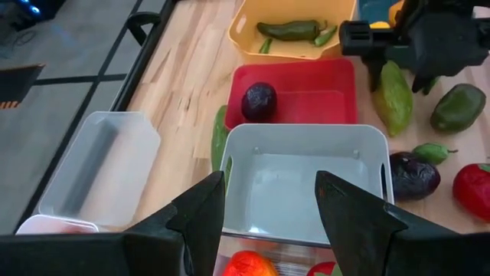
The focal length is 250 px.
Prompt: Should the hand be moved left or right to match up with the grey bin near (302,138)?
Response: Right.

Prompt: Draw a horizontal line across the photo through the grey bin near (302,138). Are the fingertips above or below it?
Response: Below.

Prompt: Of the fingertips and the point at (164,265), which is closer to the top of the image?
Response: The fingertips.

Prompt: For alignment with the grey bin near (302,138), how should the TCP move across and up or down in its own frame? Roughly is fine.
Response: Right by 3 inches and down by 2 inches.

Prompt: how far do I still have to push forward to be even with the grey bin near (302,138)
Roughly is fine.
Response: 9 inches.

